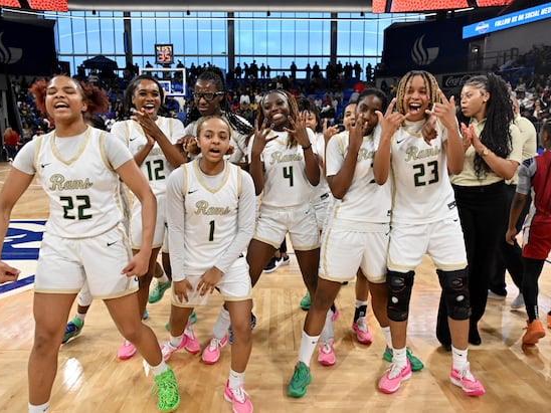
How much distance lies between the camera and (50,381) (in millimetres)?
2183

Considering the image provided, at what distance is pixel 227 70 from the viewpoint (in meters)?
26.6

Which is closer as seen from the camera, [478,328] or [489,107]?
[489,107]

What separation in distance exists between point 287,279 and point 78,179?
9.84ft

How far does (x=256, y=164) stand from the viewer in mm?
2798

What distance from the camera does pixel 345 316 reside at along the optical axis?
150 inches

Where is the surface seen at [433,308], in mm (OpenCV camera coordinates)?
(1400, 907, 3940)

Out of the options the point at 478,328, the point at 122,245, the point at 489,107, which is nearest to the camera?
the point at 122,245

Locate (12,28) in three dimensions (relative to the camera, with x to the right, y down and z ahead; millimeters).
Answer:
(-12636, -8553, 21318)

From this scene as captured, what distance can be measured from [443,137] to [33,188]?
11.6 m

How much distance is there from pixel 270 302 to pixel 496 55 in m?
18.8

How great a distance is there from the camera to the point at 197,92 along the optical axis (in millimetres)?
3105

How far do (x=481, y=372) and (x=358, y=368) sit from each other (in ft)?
2.58

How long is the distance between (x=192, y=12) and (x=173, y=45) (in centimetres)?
216

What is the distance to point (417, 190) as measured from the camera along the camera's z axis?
2.53 meters

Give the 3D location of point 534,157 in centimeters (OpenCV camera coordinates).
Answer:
(193, -37, 332)

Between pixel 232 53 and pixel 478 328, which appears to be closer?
pixel 478 328

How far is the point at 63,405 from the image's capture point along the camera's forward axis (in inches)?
99.6

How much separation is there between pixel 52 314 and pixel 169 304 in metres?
2.01

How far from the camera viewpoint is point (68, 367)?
2939 mm

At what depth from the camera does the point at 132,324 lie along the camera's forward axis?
2.28m

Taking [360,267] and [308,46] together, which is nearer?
[360,267]

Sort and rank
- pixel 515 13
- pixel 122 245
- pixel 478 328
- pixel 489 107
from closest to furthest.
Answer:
pixel 122 245 < pixel 489 107 < pixel 478 328 < pixel 515 13
